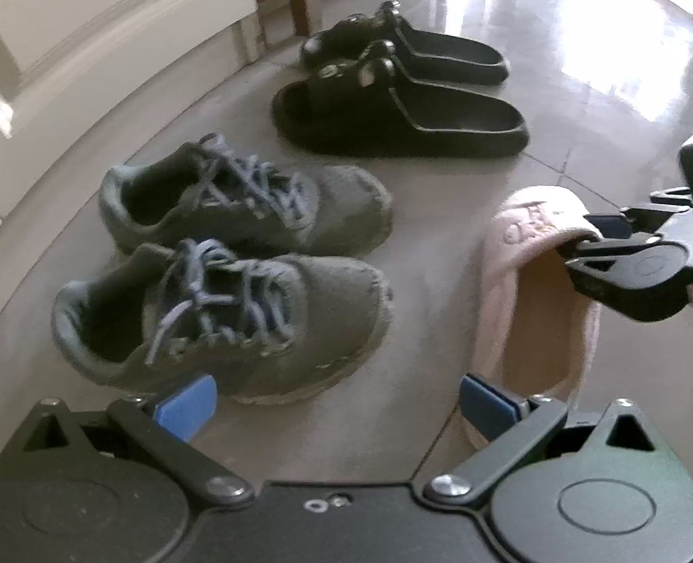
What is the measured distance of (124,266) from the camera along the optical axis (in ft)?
0.721

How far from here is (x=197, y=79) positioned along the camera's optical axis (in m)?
0.399

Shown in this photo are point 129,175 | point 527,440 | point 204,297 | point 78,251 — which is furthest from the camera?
point 78,251

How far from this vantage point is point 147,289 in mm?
221

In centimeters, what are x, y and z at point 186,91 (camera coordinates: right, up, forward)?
(-19.6, 23.5, 39.7)

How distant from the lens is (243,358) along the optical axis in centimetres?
21.8

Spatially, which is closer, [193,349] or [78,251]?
[193,349]

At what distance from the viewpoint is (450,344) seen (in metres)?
0.266

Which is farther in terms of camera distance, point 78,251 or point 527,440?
point 78,251

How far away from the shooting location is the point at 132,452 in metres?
0.074

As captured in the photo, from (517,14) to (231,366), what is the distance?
742 millimetres

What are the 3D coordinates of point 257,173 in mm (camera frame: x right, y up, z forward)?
(-63, 77, 257)

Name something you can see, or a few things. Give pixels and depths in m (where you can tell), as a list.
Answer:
- grey sneakers (224,264): 0.221 m
- black slides (398,90)

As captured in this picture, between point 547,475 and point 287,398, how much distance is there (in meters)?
0.205

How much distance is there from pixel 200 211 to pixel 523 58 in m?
0.504

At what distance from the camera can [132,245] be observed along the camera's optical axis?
24.9 cm

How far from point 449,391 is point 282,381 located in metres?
0.115

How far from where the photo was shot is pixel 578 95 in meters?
0.405
